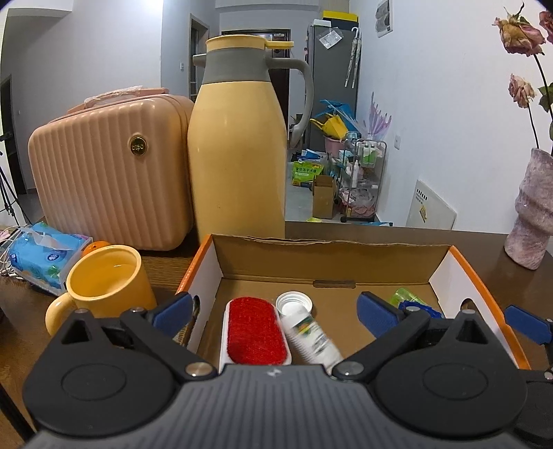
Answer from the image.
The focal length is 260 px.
- nearer item, point (100, 137) vs point (122, 297): point (122, 297)
- point (399, 221) camera distance: 1.553 m
- point (249, 117) z distance from camera: 0.289 m
- distance camera to point (437, 153): 1.078 m
